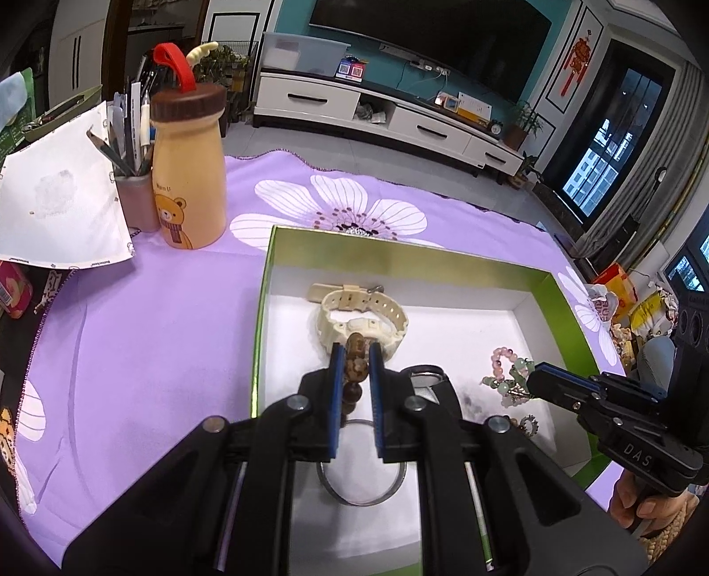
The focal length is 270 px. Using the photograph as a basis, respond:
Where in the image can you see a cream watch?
[354,317]

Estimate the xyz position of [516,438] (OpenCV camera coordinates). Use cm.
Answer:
(4.5, 4.4, 5.6)

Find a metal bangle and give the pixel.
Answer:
(361, 478)

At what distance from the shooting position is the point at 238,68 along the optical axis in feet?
3.837

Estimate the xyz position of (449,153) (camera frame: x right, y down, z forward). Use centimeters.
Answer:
(68.0, -91.3, 172.3)

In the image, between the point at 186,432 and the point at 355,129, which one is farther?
the point at 355,129

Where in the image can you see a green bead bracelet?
[509, 377]

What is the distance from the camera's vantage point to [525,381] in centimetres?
14.8

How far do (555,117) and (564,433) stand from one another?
2.814m

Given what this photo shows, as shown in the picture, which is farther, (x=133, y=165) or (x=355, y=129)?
(x=355, y=129)

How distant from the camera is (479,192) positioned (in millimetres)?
1738

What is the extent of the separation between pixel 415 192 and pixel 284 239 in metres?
0.302

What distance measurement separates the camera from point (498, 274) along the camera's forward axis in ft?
0.740

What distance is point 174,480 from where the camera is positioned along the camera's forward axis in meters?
0.043

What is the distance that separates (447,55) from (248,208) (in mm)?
1977

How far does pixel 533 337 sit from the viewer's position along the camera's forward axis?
9.88 inches

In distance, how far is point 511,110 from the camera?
1.679 metres

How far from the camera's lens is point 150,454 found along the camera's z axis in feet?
0.354

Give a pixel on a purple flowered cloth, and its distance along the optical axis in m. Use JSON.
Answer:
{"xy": [146, 310], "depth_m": 0.168}

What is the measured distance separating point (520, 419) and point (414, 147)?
6.063ft

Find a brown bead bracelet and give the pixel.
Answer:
(355, 361)

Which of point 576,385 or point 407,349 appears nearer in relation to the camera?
point 576,385

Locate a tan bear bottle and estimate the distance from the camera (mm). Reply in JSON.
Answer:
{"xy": [188, 163], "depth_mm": 165}
